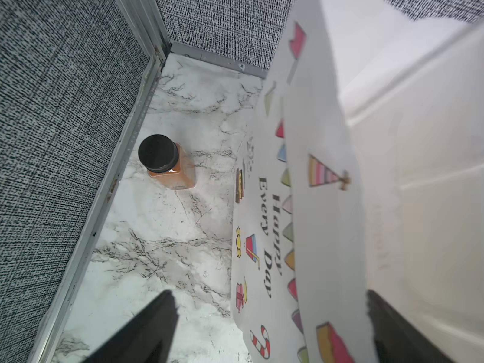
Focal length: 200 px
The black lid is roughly 4.6cm across.
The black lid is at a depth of 24.3cm.
